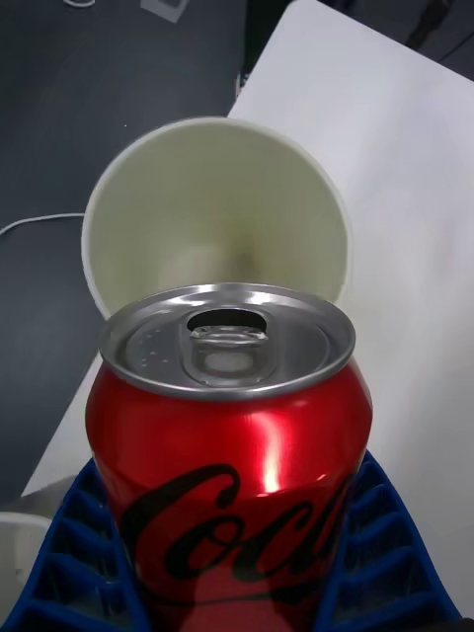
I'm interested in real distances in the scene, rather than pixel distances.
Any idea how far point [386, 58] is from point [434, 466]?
They're about 64.8 cm apart.
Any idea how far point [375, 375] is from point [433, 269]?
They're about 19.0 cm apart.
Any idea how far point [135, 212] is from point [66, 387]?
They're about 103.1 cm apart.
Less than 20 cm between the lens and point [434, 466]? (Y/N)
N
